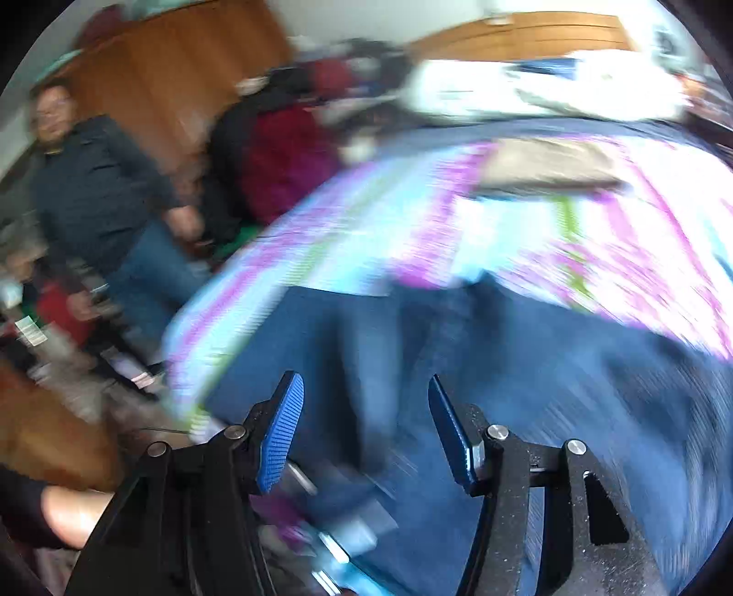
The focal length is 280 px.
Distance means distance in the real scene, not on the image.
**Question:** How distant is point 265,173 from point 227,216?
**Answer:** Somewhere around 30.2 centimeters.

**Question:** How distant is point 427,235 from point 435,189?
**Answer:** Somewhere around 18.7 centimeters.

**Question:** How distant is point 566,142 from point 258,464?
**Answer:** Somewhere around 76.1 centimeters.

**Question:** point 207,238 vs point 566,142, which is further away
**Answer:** Point 207,238 is the farther one.

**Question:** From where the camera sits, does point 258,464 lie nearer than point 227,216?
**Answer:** yes

